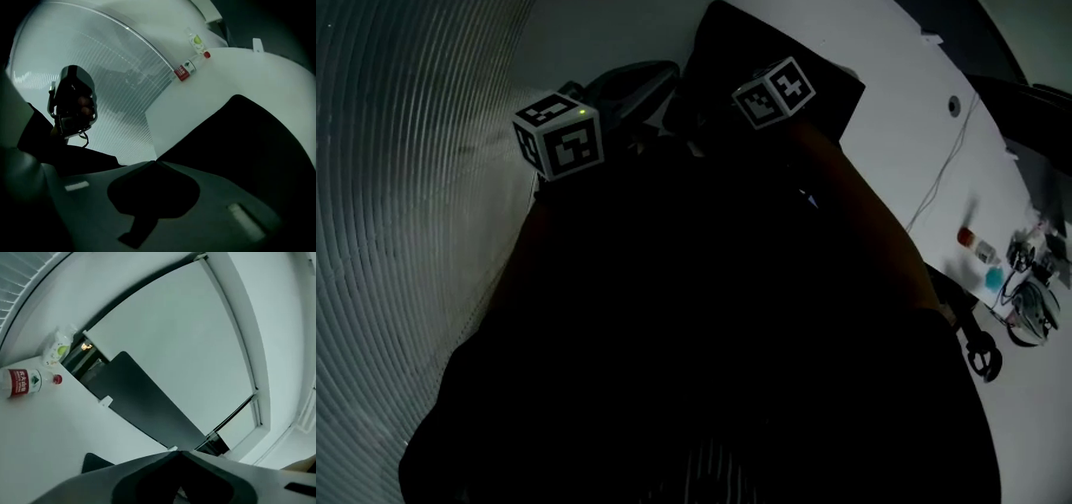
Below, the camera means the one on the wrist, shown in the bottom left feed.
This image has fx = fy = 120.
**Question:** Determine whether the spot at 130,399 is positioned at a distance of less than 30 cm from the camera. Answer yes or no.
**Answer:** No.

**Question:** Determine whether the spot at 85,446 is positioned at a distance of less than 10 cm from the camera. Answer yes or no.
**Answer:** No.

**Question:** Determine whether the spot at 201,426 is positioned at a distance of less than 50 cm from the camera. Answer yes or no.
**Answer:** No.

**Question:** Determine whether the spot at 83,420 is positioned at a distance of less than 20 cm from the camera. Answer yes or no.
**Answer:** No.

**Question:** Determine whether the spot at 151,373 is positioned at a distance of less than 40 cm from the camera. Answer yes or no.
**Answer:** No.

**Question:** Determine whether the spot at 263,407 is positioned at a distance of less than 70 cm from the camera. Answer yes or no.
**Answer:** No.

